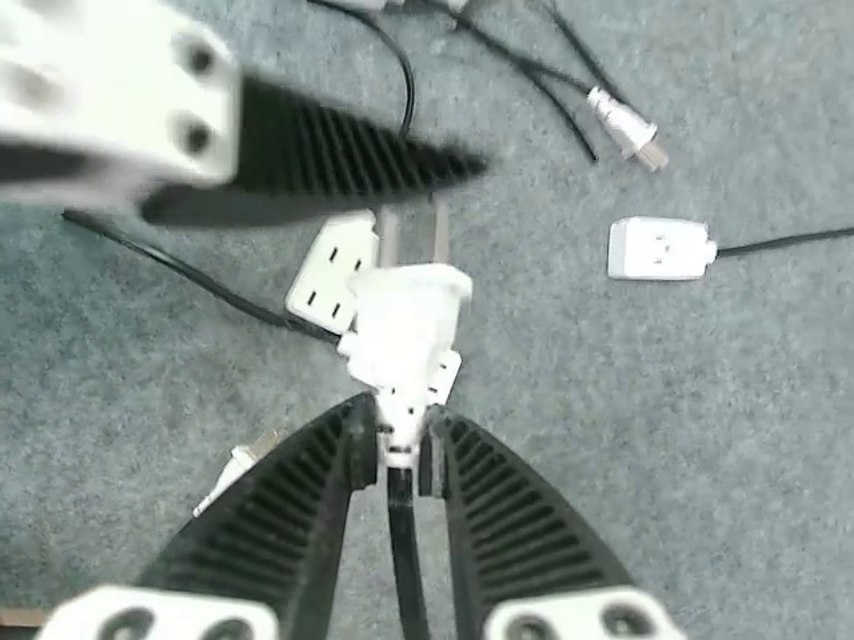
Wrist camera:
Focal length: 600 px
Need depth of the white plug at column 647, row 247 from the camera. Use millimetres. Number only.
310
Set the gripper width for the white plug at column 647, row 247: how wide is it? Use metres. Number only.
0.031
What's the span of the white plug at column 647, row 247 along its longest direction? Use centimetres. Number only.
5.7
